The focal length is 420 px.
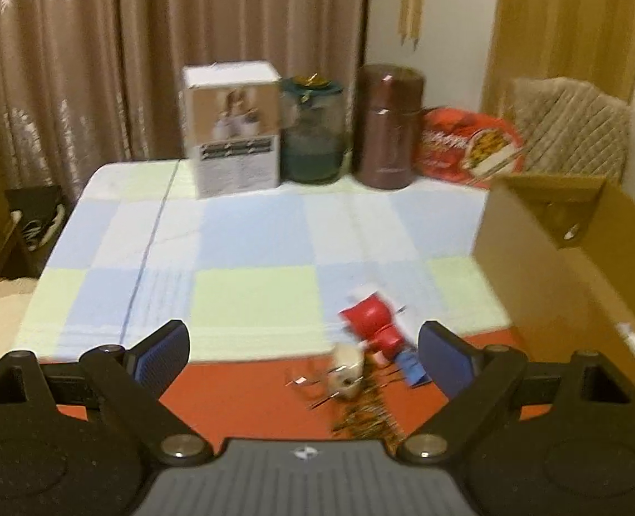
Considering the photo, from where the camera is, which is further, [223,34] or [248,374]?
[223,34]

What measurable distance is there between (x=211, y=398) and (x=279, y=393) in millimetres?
64

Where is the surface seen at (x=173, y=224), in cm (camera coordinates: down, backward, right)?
(-4.7, -57.2, -20.6)

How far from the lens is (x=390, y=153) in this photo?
2.123 feet

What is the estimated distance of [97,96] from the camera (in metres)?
1.31

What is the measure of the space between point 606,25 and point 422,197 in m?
0.66

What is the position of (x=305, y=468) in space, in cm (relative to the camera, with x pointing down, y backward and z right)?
(3.3, -5.9, -0.2)

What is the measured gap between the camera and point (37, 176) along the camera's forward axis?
1.44 m

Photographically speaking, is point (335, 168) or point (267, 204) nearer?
point (267, 204)

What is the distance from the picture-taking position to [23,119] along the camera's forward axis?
4.142 feet

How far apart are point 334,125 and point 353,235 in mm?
190

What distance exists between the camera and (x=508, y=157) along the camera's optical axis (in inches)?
26.27

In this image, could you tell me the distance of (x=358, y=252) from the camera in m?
0.55

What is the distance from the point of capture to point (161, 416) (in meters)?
0.07

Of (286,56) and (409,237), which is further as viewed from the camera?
(286,56)

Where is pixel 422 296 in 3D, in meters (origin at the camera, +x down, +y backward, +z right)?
(0.047, -0.488, 0.126)

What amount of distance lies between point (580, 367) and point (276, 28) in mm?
1472

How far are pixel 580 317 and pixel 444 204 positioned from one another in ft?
1.20

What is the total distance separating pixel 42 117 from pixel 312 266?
1.43 meters

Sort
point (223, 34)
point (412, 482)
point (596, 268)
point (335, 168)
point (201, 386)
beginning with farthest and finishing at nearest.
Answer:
point (223, 34) → point (335, 168) → point (596, 268) → point (201, 386) → point (412, 482)

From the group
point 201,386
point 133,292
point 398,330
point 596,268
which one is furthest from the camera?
point 596,268

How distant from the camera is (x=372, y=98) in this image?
0.61m

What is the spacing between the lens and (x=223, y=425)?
13.56 inches
